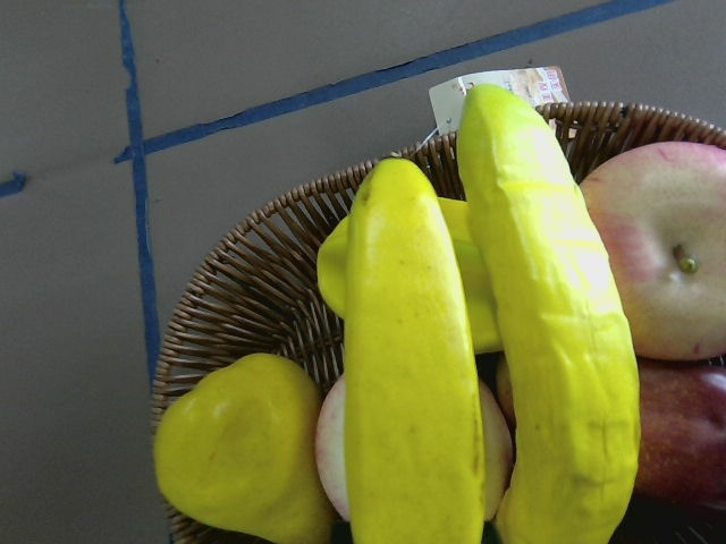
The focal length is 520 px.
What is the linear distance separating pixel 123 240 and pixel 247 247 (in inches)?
4.48

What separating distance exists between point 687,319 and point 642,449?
51 millimetres

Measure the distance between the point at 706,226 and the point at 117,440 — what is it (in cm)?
31.4

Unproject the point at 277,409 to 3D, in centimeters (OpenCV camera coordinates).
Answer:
(-3.5, 5.6, 21.0)

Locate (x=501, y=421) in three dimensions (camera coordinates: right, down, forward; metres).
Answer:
(0.050, 0.055, 0.190)

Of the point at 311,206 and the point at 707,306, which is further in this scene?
the point at 311,206

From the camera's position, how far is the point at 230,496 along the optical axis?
202 mm

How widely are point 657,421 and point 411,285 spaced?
0.396 feet

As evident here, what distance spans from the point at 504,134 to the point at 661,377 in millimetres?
108

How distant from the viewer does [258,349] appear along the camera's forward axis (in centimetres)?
28.1

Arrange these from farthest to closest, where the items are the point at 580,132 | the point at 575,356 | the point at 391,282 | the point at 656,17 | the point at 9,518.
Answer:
the point at 9,518, the point at 656,17, the point at 580,132, the point at 575,356, the point at 391,282

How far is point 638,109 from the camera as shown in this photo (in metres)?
0.226

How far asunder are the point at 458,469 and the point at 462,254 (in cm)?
9.3

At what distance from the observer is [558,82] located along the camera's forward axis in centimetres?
28.0

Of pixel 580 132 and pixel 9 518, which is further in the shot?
pixel 9 518

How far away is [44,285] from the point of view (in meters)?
0.338

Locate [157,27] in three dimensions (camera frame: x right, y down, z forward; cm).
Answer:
(-13.9, -16.3, 35.1)

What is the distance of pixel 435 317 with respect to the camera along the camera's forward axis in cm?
13.3

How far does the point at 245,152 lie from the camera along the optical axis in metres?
0.320

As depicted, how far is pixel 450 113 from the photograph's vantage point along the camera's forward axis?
0.896 feet

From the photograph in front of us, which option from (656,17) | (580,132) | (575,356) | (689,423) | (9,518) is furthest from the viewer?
(9,518)

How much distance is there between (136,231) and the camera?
12.92 inches

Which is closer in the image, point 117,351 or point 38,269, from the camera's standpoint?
point 117,351
